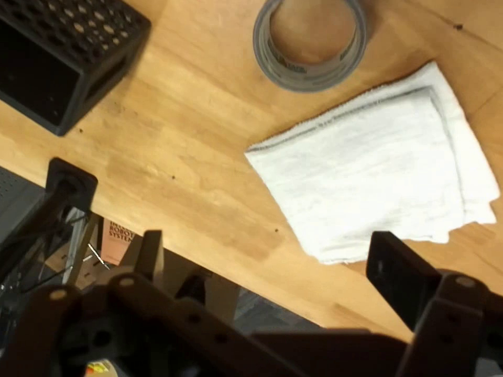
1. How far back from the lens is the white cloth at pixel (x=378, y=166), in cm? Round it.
41 centimeters.
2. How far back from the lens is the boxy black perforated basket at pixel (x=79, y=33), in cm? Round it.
32 centimeters.
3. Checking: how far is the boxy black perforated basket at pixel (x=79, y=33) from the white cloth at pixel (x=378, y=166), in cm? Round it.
32 centimeters.
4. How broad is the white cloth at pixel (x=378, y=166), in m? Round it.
0.21 meters.
